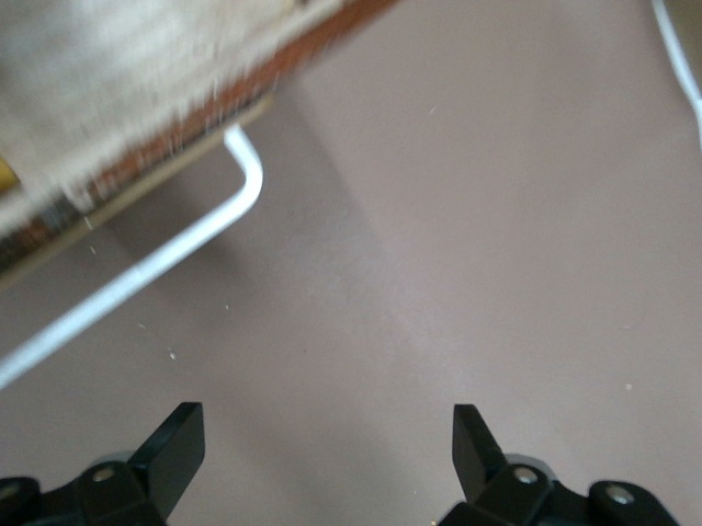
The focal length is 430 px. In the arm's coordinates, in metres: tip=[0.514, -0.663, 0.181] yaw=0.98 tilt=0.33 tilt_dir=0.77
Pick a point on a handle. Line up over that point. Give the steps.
Handle: pixel (166, 263)
Where the gripper would land: (266, 311)
Offset right in the image ≈ -0.072 m
Offset up in the image ≈ 0.043 m
Image right, in the arm's axes = (cos(yaw), sin(yaw)) = (cos(0.98), sin(0.98)) = (0.557, 0.830)
Image up, in the arm's axes = (-sin(yaw), cos(yaw)) = (-0.830, 0.557)
Move = offset right × image right + offset up × image up = -0.072 × (0.557, 0.830) + 0.043 × (-0.830, 0.557) = (-0.076, -0.036) m
Goal = tip + move = (0.514, -0.663) + (-0.076, -0.036) = (0.438, -0.699) m
Length of the move = √((-0.076)² + (-0.036)²) = 0.084 m
Already lined up (within 0.02 m)? 0.084 ≥ 0.02, so no
